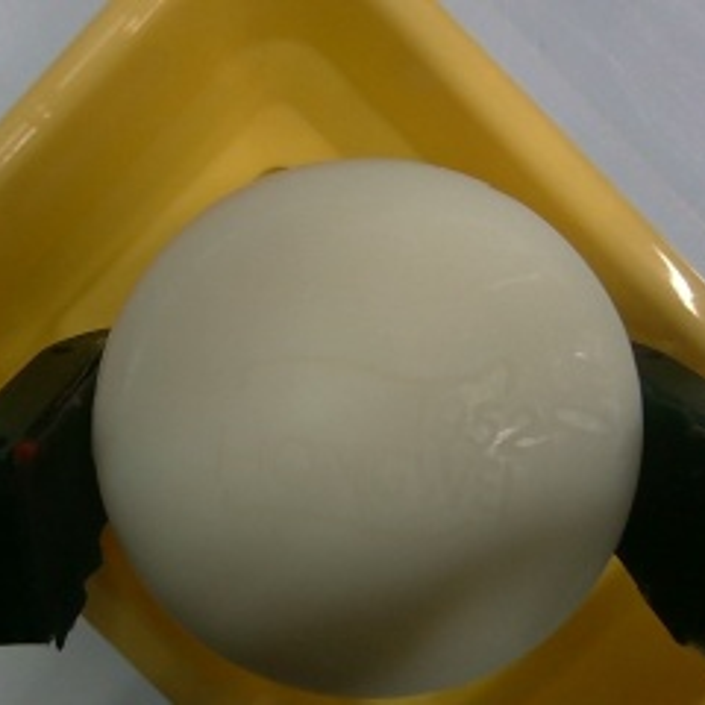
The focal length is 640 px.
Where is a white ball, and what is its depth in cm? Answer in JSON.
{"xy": [368, 418], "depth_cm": 6.6}
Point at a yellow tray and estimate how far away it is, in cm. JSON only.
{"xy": [204, 92], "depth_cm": 10.0}
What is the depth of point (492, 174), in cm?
8.2
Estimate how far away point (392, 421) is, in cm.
6.6
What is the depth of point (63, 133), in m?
0.08
